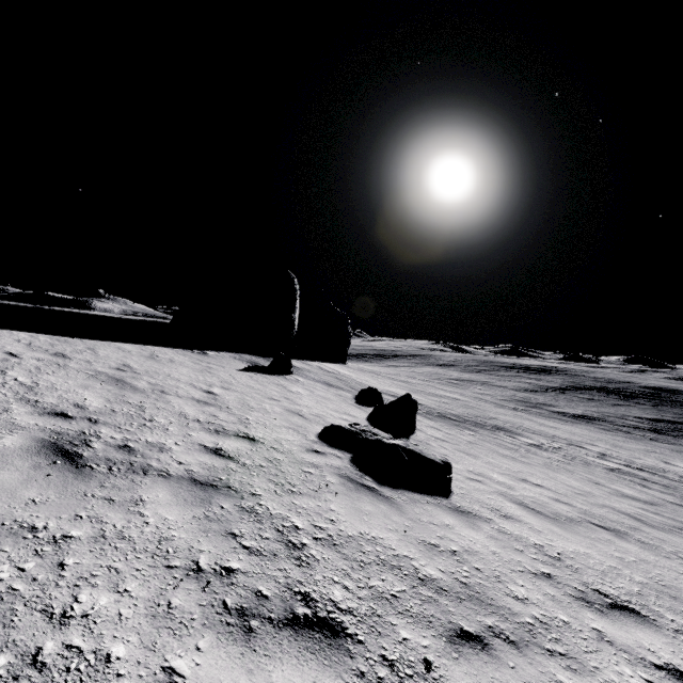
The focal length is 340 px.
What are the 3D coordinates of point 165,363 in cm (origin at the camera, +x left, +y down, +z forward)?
(586, 73, 1139)

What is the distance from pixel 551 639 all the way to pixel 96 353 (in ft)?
38.1

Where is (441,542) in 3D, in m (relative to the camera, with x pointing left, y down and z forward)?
(-1.32, 2.67, 4.53)

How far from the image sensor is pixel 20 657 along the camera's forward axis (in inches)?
73.5

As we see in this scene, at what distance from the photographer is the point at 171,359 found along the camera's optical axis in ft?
40.7

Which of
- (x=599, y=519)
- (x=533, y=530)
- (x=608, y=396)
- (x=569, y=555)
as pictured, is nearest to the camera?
(x=569, y=555)

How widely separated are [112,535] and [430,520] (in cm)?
411

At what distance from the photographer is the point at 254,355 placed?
20.9 meters

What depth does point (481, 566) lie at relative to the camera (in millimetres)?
4230

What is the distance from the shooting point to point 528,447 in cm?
1645

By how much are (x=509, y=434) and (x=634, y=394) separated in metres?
37.9

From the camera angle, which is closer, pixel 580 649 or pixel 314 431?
pixel 580 649

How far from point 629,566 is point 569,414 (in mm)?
29427

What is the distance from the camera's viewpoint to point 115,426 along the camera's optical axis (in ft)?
17.3

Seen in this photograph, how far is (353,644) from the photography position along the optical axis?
8.39 ft

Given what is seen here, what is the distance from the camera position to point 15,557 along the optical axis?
8.13 feet

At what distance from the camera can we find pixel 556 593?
4.11 meters

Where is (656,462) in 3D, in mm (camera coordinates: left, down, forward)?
(-17372, 6673, 18812)

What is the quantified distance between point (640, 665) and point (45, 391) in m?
8.73

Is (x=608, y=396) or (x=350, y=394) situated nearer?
(x=350, y=394)

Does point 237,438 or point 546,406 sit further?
point 546,406

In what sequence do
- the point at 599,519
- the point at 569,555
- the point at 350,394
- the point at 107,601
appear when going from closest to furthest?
1. the point at 107,601
2. the point at 569,555
3. the point at 599,519
4. the point at 350,394

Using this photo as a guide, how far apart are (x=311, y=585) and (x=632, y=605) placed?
4.41m
